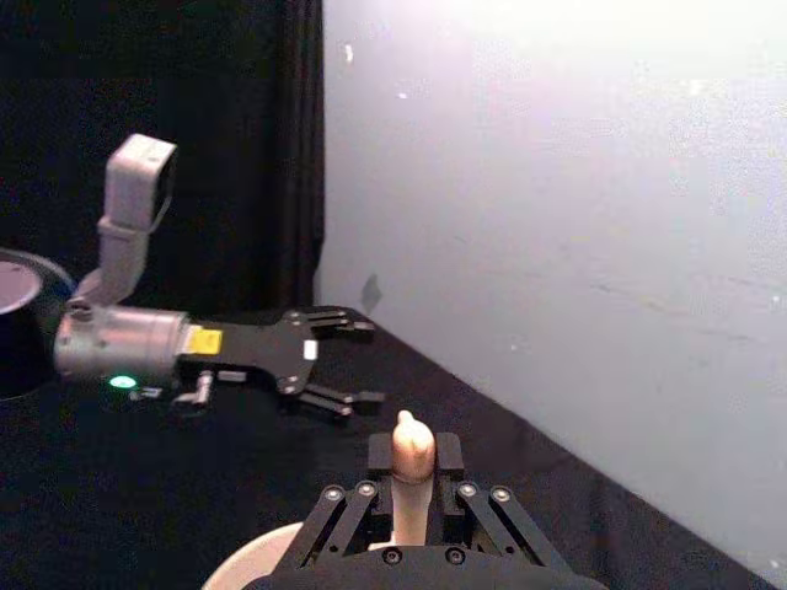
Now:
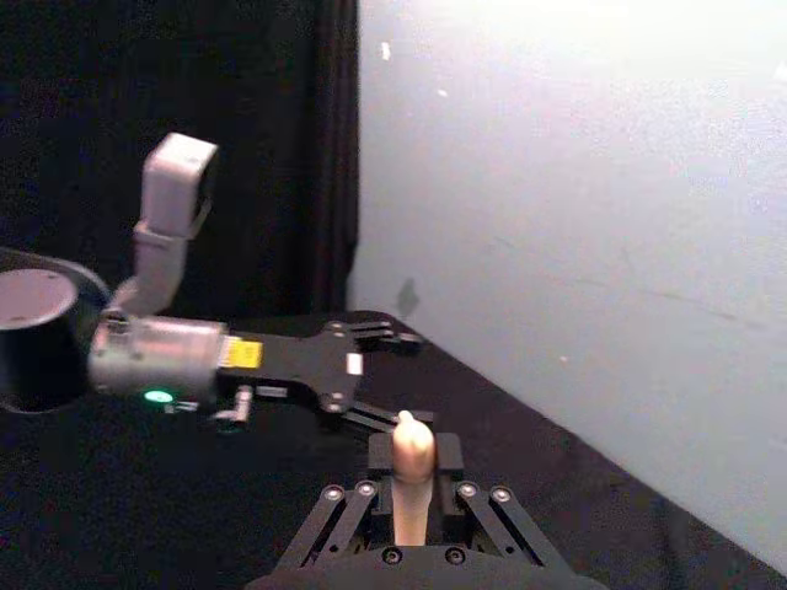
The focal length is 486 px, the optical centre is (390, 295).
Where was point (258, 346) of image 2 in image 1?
[219, 333]
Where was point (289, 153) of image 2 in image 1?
[255, 151]
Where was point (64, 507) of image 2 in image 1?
[29, 491]
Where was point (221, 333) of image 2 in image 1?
[183, 322]
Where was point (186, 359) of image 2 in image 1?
[149, 346]
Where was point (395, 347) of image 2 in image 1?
[349, 334]
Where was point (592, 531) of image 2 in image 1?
[531, 502]
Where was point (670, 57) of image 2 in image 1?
[601, 68]
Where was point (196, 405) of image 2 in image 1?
[159, 390]
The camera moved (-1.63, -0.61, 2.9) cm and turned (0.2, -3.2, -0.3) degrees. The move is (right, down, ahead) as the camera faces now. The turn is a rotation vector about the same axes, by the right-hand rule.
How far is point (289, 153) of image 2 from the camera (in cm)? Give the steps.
Same point in image 1: (255, 151)
Lens distortion: small
With the camera's turn undone = (255, 151) rotated by (-0.2, 3.2, 0.3) degrees = (285, 154)
Shift in x = 285 − 289 = -4 px, too small to triangulate
Depth ≈ 94.0 cm
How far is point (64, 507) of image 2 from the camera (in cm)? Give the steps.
Same point in image 1: (29, 491)
Lens distortion: small
With the camera's turn undone = (29, 491) rotated by (-0.2, 3.2, 0.3) degrees = (68, 484)
Shift in y = 484 − 507 = -23 px
Pixels from centre = 484 − 295 = 189 px
Depth = (focal length × move down − pixels from centre × move ahead) ÷ shift = (486 × (-0.61) − 189 × 2.9) ÷ (-23) = (-296.46 − 548.1) ÷ (-23) = -844.56 ÷ (-23) = 36.7 cm
